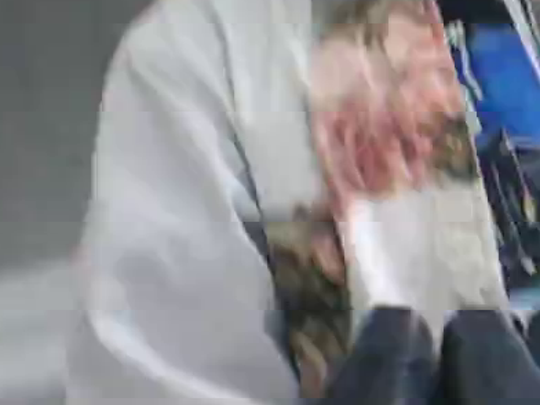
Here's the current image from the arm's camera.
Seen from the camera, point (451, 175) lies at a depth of 69.3 cm.
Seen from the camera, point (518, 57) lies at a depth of 71.5 cm.
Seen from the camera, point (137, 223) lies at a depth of 69.6 cm.
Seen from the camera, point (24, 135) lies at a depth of 376.7 cm.
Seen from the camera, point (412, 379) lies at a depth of 10.1 cm.
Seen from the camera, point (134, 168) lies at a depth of 71.5 cm.
